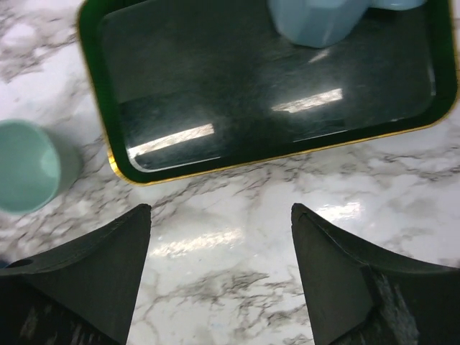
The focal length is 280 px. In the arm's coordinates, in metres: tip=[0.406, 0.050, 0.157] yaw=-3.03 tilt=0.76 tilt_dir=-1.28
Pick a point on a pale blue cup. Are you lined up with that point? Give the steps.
Pale blue cup: at (316, 21)
Spot straight below the gripper: (248, 176)
Error right in the picture ≈ 0.056 m
Error up in the picture ≈ 0.119 m
Picture right, in the arm's axes = (cos(yaw), sin(yaw)) = (cos(-3.03), sin(-3.03)) = (-0.994, -0.111)
Picture up, in the arm's axes = (-sin(yaw), cos(yaw)) = (0.111, -0.994)
Move = error right × picture right + error up × picture up = 0.056 × (-0.994, -0.111) + 0.119 × (0.111, -0.994) = (-0.042, -0.125) m
Target = tip + move = (0.406, 0.050) + (-0.042, -0.125) = (0.364, -0.075) m
Length of the move = √((-0.042)² + (-0.125)²) = 0.132 m
Lined up (within 0.02 m)? 0.132 ≥ 0.02, so no
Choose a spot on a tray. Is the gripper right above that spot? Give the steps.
Tray: at (237, 79)
Spot straight below the gripper: (248, 176)
Error right in the picture ≈ -0.009 m
Error up in the picture ≈ 0.094 m
Picture right, in the arm's axes = (cos(yaw), sin(yaw)) = (cos(-3.03), sin(-3.03)) = (-0.994, -0.111)
Picture up, in the arm's axes = (-sin(yaw), cos(yaw)) = (0.111, -0.994)
Move = error right × picture right + error up × picture up = -0.009 × (-0.994, -0.111) + 0.094 × (0.111, -0.994) = (0.019, -0.092) m
Target = tip + move = (0.406, 0.050) + (0.019, -0.092) = (0.425, -0.042) m
Length of the move = √(0.019² + (-0.092)²) = 0.094 m
Lined up (within 0.02 m)? 0.094 ≥ 0.02, so no
